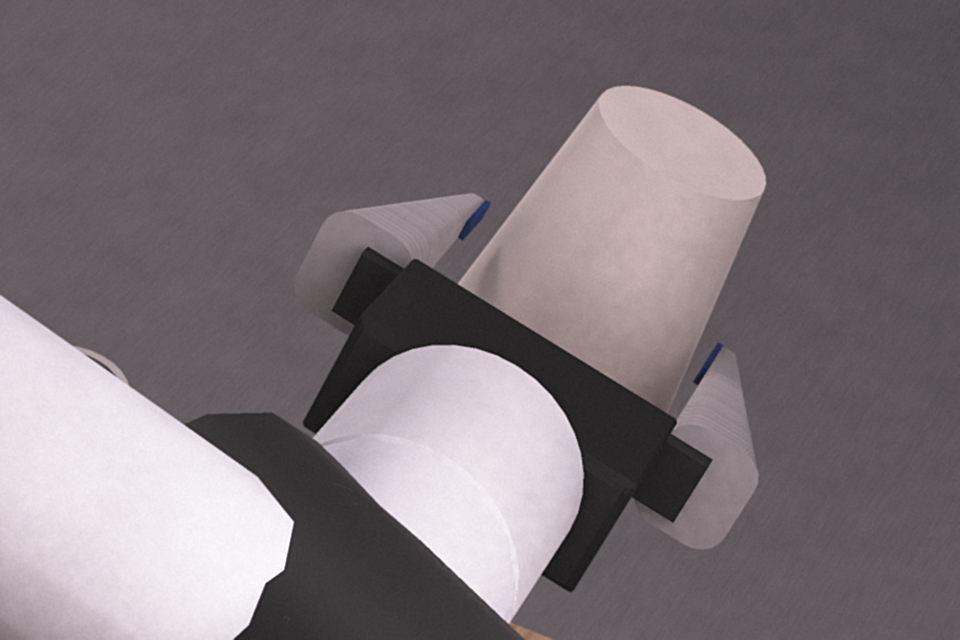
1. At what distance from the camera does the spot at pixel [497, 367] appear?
2.8ft
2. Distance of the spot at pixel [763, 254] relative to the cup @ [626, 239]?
6.2ft
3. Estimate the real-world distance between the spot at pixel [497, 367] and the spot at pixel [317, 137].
7.0ft
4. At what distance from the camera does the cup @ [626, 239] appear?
3.2ft
